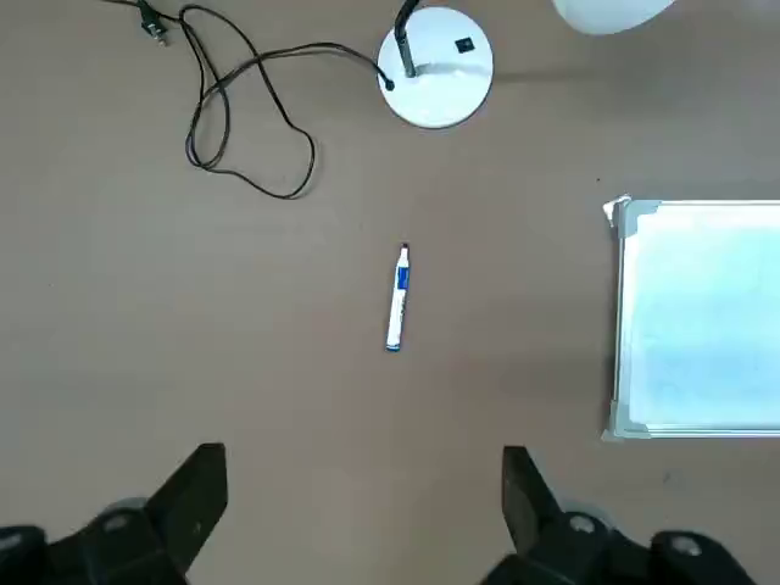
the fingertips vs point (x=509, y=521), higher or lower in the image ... higher
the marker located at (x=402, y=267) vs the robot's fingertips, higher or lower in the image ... higher
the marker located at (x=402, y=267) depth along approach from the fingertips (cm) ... 44.5
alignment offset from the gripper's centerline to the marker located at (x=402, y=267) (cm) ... 1.4 right / 3.4 up
